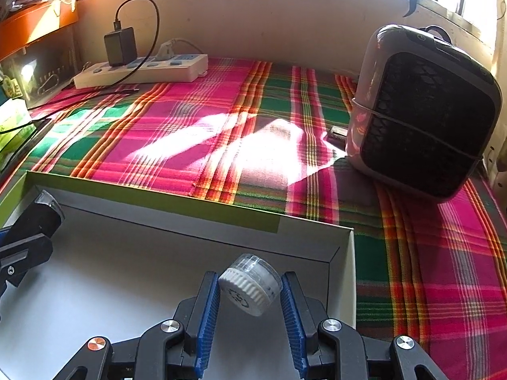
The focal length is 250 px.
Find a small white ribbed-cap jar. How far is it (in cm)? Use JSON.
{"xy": [251, 289], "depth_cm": 10.4}
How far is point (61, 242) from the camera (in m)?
0.140
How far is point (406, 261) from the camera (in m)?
0.144
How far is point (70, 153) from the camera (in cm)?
20.5
